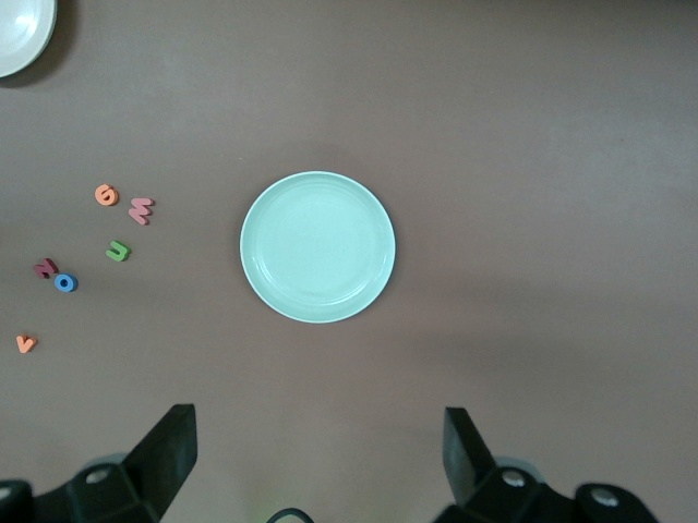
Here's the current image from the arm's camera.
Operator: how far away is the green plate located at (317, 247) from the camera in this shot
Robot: 0.563 m
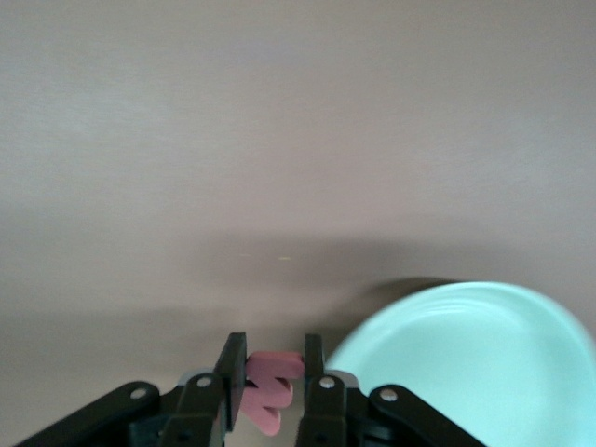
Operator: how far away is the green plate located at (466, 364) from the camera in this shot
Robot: 0.235 m
